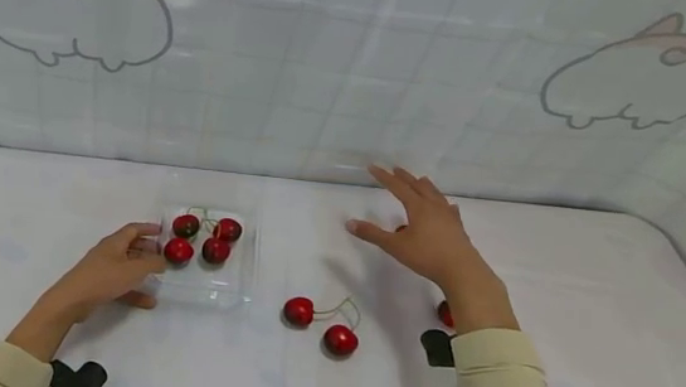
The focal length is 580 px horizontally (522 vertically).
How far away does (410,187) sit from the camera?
25.91 inches

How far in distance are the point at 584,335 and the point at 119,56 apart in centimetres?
60.2

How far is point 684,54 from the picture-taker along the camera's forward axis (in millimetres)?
667

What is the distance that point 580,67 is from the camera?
2.205 ft

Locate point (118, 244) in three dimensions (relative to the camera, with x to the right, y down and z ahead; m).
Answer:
(-0.226, 0.061, 0.577)

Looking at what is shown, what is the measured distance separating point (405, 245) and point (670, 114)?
0.353 meters

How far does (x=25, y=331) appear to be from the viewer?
0.468 metres

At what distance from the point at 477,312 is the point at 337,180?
1.026 feet

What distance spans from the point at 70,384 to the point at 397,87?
1.517 feet

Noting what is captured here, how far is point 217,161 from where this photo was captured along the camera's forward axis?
0.755 meters

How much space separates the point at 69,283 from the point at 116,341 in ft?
0.340

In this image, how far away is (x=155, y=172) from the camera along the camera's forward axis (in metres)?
0.726

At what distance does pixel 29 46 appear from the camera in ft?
1.896

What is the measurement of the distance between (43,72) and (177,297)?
0.322 m

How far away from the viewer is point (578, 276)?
2.608ft

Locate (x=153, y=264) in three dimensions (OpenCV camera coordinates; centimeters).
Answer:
(-19.1, 8.2, 58.6)

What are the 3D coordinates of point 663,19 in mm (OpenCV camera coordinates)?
(294, -184, 620)

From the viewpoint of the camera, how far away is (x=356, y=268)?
72.2 cm
